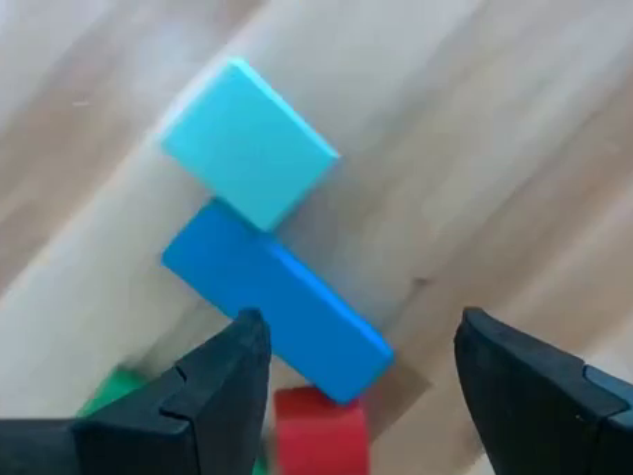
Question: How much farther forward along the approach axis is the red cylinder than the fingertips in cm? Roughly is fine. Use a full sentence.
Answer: For the fingertips to be even with the red cylinder, the arm must advance 2 centimeters.

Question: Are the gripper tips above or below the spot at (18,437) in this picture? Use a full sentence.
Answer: The gripper tips appear above the spot at (18,437) in the picture.

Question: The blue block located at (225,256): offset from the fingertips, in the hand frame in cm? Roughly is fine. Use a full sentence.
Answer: In the tool frame, the blue block located at (225,256) is offset from the fingertips by 4 centimeters to the left, 1 centimeter up and 2 centimeters forward.

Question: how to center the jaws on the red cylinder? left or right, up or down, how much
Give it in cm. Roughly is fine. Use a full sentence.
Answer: The horizontal and vertical correction to target the red cylinder is 1 centimeter to the left and 5 centimeters down.

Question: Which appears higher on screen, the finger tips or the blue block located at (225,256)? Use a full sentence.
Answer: In the shot, the blue block located at (225,256) appears higher than the finger tips.

